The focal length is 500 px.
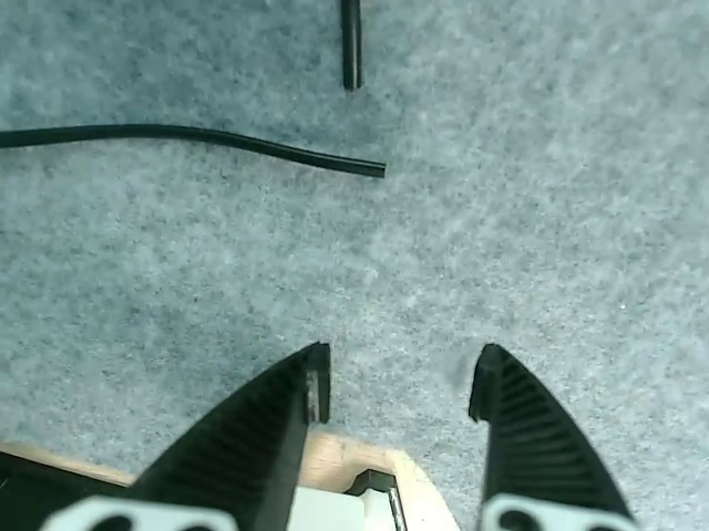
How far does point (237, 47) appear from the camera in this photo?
149mm

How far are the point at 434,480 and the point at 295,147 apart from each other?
0.15 m

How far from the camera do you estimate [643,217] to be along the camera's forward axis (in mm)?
167

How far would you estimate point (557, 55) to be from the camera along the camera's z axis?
5.75 inches

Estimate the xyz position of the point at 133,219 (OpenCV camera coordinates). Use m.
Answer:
(-0.080, -0.016, 0.171)

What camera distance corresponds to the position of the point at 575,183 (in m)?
0.16

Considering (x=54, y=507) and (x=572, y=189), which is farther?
(x=54, y=507)

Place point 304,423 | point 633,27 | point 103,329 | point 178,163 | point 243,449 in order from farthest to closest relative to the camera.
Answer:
point 103,329 > point 178,163 > point 633,27 > point 304,423 > point 243,449

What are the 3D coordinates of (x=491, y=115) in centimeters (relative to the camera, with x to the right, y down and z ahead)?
(3.8, -4.6, 15.4)

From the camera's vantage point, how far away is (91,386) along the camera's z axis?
0.20 metres

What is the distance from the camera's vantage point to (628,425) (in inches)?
7.94

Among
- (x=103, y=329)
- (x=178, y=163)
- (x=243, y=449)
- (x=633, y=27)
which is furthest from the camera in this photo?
(x=103, y=329)

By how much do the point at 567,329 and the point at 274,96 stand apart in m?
0.13

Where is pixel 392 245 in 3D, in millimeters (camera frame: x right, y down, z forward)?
(9, -7, 172)

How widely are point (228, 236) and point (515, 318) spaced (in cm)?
10.7

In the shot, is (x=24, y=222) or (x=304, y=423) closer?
(x=304, y=423)

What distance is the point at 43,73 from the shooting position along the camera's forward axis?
0.15 m

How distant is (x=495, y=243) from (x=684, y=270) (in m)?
0.07

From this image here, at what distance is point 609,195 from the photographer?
0.16m

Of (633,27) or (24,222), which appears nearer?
(633,27)

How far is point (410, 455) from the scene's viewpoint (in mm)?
210

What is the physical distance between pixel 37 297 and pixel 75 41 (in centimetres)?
9.3

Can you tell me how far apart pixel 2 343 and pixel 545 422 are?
20.0cm
